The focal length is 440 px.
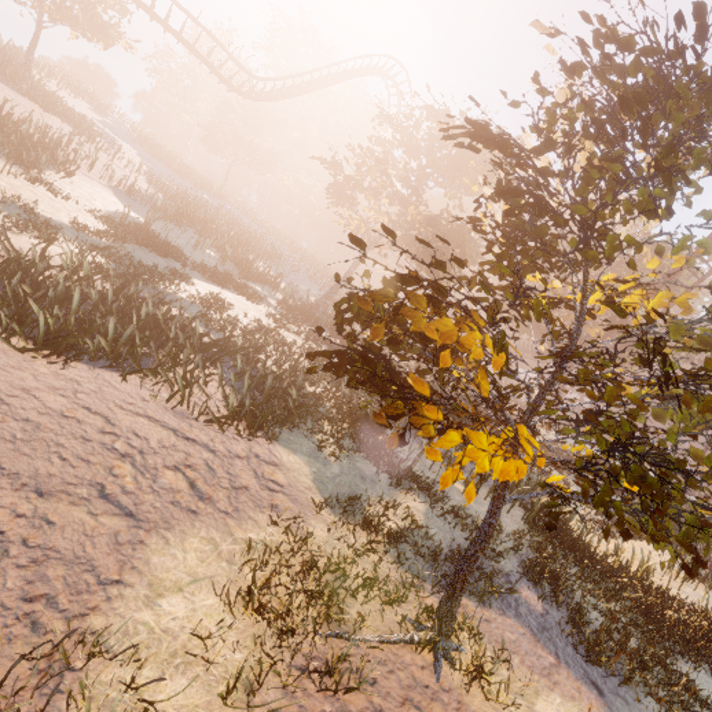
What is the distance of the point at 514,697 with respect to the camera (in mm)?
5581

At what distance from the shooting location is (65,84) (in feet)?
142

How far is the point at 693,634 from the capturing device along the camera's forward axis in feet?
35.5

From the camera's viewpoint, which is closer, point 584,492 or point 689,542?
point 584,492

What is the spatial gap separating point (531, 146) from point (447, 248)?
63.4ft

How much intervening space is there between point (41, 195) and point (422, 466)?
16.8m

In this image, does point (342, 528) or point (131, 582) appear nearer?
point (131, 582)

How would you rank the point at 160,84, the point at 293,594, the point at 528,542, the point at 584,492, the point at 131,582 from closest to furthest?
the point at 584,492
the point at 131,582
the point at 293,594
the point at 528,542
the point at 160,84

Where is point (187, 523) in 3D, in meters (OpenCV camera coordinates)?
(-2.25, 2.25, 6.12)

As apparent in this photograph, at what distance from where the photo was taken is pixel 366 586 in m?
6.56

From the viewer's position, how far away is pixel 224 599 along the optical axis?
209 inches

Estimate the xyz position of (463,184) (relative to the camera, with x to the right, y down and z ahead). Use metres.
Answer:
(6.60, -10.40, 26.19)

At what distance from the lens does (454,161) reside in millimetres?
25071

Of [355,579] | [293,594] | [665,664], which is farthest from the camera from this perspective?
[665,664]

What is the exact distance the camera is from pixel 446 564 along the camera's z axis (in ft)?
27.3

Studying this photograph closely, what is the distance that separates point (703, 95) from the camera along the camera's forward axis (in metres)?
4.24

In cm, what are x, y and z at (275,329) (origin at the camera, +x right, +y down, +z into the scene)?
(-332, -114, 1865)

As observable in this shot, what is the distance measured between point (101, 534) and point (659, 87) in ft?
24.7

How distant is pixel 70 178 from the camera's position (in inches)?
827

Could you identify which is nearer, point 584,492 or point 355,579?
point 584,492

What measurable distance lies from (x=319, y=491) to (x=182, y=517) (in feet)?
9.71

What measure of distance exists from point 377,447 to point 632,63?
371 inches

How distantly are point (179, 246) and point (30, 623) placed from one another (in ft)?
63.1
